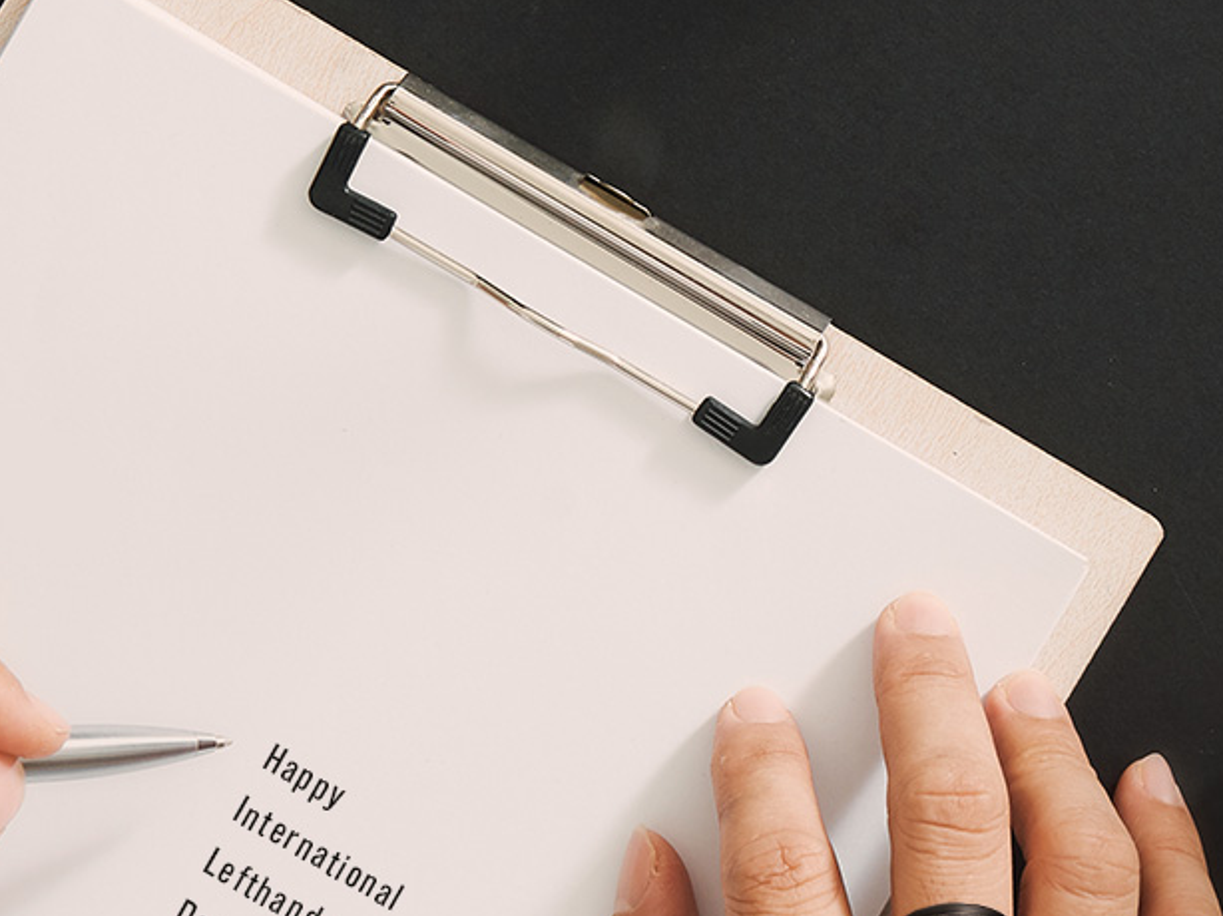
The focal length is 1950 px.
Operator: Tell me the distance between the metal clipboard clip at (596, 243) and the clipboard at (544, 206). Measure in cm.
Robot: 1.2 cm
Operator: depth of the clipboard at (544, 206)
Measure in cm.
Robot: 37.2 cm
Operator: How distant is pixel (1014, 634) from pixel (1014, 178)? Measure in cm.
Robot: 9.0 cm
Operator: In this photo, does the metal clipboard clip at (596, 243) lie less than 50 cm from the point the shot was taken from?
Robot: yes
